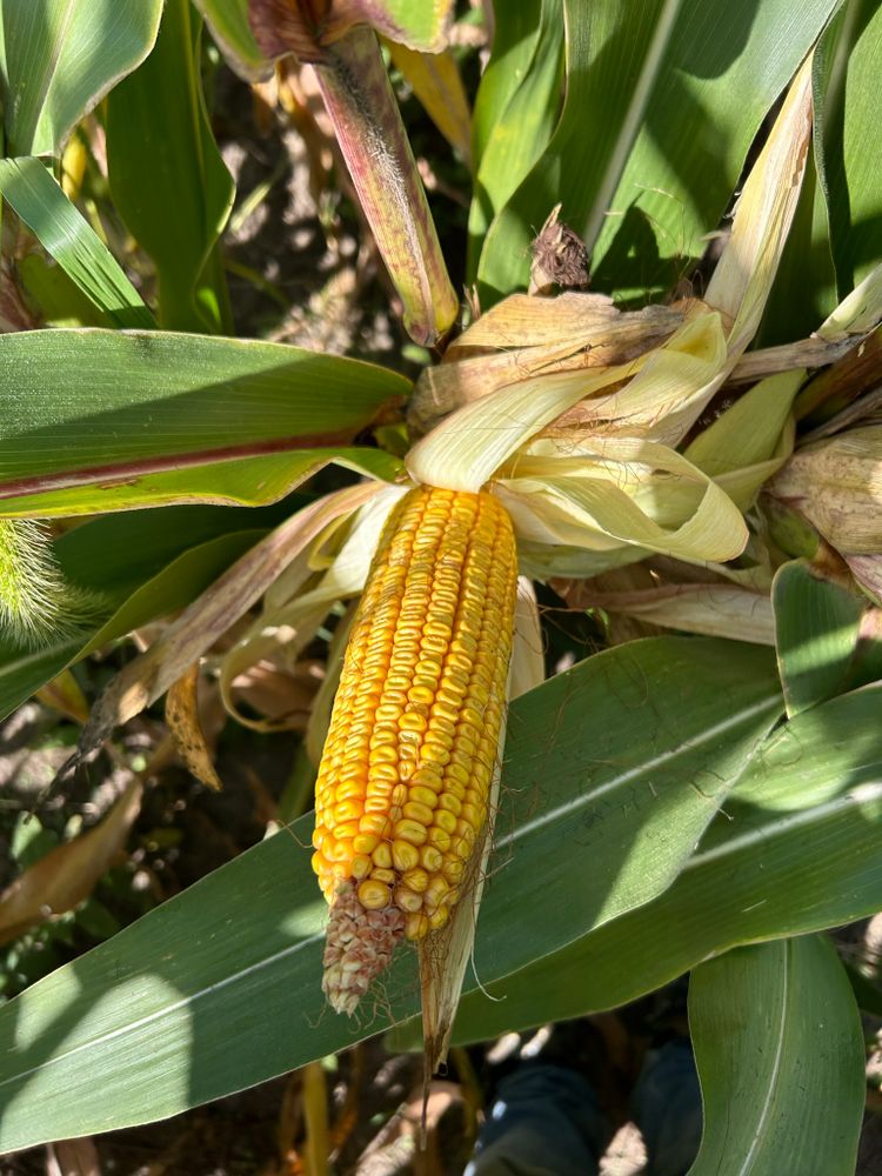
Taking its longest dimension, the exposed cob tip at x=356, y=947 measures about 3.6 centimeters.
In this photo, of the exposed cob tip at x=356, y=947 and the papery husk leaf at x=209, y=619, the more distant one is the papery husk leaf.
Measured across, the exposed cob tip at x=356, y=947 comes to 1.9 centimeters.
